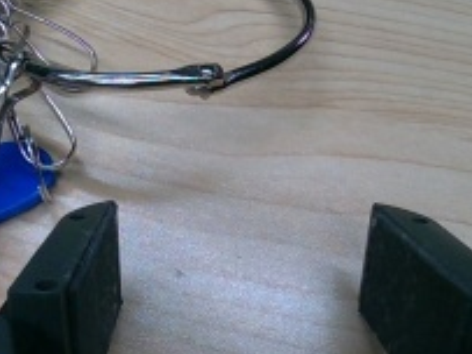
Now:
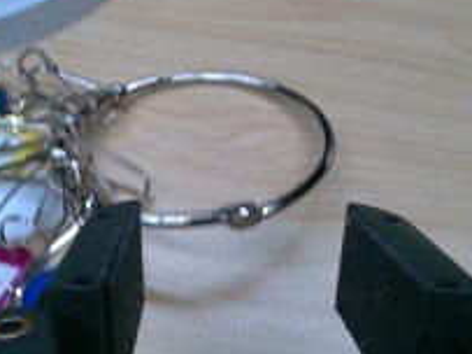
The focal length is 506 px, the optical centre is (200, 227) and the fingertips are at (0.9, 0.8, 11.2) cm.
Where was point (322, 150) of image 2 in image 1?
[300, 29]
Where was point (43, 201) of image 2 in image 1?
out of view
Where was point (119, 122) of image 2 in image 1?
[65, 0]
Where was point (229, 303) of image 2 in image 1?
[191, 195]
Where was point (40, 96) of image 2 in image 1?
out of view
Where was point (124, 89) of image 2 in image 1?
out of view
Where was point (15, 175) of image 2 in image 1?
out of view
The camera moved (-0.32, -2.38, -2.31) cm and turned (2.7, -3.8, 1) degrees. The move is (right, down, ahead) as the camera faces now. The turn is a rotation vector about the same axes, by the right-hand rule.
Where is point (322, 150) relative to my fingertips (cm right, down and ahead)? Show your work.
Same point in image 1: (300, 29)
Lens distortion: small
Without the rotation = (300, 29) rotated by (-2.7, 3.8, -1) degrees = (330, 51)
Disparity in y = 51 − 150 = -99 px
Pixels from centre = 51 − 227 = -176 px
Depth = (focal length × move down − pixels from centre × move ahead) / disparity = (506 × (-2.38) − (-176) × (-2.31)) / (-99) = (-1204.28 − 406.56) / (-99) = -1610.84 / (-99) = 16.3 cm
Right of the camera = (x − centre x) × depth / focal length = (322 − 200) × 16.3 / 506 = 3.9 cm
Down from the camera = (y − centre y) × depth / focal length = (150 − 227) × 16.3 / 506 = -2.5 cm
Offset = (right, down, depth) − fingertips = (3.9, -2.5, 16.3) − (0.9, 0.8, 11.2) = (3.0, -3.3, 5.1) cm
Between the fingers? no
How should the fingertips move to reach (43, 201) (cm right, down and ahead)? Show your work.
Same point in image 1: out of view, so can't triangulate
Depth ≈ 15.6 cm
Right of the camera = (x − centre x) × depth / focal length = (43 − 200) × 15.6 / 506 = -4.8 cm
Down from the camera = (y − centre y) × depth / focal length = (201 − 227) × 15.6 / 506 = -0.8 cm
Offset = (right, down, depth) − fingertips = (-4.8, -0.8, 15.6) − (0.9, 0.8, 11.2) = (-5.7, -1.6, 4.4) cm
Between the fingers? no
